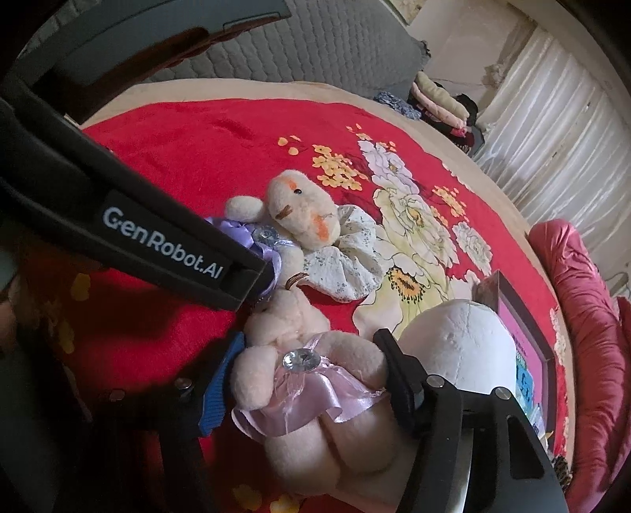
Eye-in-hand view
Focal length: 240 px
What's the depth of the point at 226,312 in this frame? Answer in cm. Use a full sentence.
The camera sees the point at 226,312 at a depth of 13.4 centimetres.
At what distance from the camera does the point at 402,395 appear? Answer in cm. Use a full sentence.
The scene depth at the point at 402,395 is 7.2 centimetres.
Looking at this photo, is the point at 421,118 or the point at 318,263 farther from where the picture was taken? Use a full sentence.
Between the point at 421,118 and the point at 318,263, the one lying at greater depth is the point at 421,118.
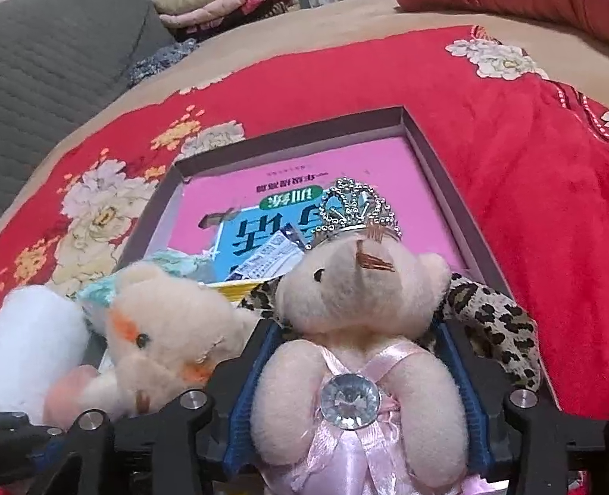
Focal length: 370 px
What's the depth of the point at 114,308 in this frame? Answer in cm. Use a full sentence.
The camera sees the point at 114,308 at a depth of 12.5 centimetres.
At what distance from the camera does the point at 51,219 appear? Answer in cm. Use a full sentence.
The scene depth at the point at 51,219 is 45.9 centimetres.
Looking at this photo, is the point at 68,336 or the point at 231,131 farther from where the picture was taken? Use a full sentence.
Between the point at 68,336 and the point at 231,131, the one lying at greater depth is the point at 231,131.
